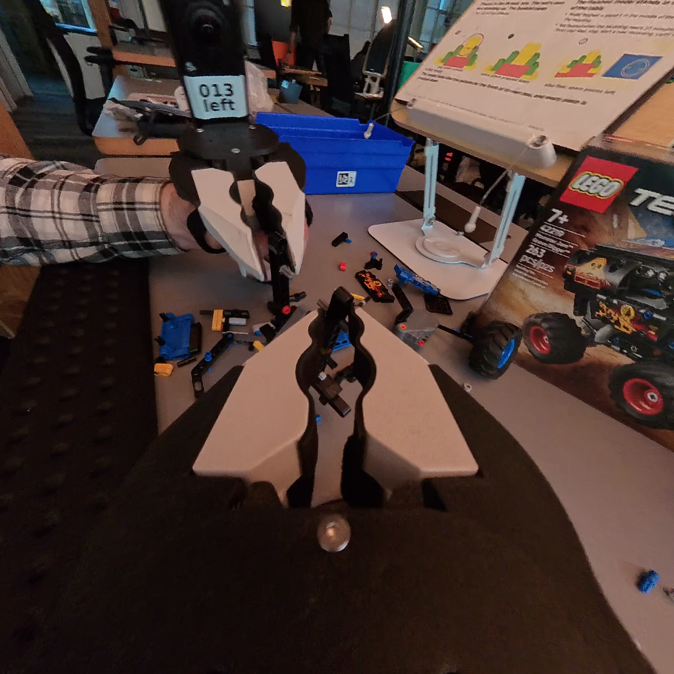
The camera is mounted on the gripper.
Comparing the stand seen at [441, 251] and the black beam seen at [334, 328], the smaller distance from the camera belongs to the black beam.
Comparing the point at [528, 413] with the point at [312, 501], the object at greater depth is the point at [528, 413].
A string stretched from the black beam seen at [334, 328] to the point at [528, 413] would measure 22.5 centimetres.
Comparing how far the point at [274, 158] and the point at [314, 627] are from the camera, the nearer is the point at [314, 627].
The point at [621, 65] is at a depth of 25.5 centimetres.
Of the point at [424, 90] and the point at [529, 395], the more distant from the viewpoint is the point at [424, 90].
